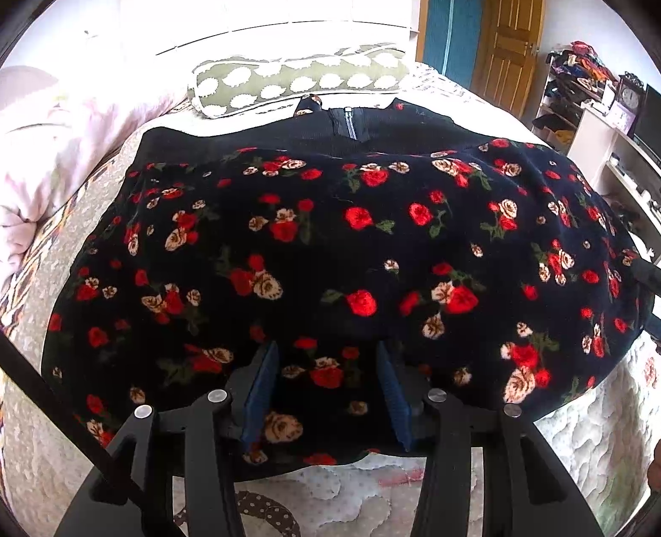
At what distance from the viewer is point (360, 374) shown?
10.2 centimetres

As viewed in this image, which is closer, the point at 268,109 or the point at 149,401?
the point at 149,401

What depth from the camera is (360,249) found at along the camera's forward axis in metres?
0.117

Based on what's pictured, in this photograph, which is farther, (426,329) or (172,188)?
(172,188)

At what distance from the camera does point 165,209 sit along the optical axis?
5.53 inches

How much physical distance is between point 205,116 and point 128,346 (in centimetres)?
45.5

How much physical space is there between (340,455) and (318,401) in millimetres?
26

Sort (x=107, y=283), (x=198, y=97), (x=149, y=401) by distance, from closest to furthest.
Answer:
(x=149, y=401) → (x=107, y=283) → (x=198, y=97)

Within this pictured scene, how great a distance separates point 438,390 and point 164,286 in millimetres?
130

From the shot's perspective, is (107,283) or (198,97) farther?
(198,97)

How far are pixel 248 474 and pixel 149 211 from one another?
0.166m

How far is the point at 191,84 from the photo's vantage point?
31.3cm

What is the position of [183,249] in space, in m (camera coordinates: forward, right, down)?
(0.120, -0.076, -0.010)

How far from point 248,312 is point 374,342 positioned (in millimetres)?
56

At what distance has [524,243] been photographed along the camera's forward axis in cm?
11.7

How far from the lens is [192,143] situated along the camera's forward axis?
0.200m

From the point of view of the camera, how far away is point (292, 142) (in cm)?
22.5

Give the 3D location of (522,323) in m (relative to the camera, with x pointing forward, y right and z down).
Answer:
(0.097, 0.090, 0.025)

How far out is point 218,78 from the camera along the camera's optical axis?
0.305m

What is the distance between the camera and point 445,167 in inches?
5.47

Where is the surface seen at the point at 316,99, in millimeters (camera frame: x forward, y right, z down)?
(250, -15, -190)

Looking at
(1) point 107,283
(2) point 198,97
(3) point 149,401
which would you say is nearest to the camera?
(3) point 149,401

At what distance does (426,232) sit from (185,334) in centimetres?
12.5
